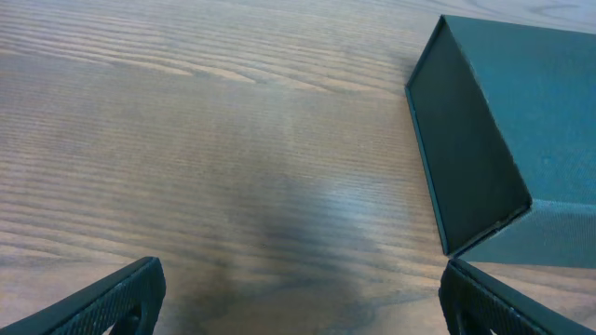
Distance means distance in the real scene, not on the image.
measured distance pixel (442,195) to pixel (17,106) - 13.8 in
pixel (17,106) depth from viewpoint - 9.8 in
depth to pixel (2,125) - 9.4 in
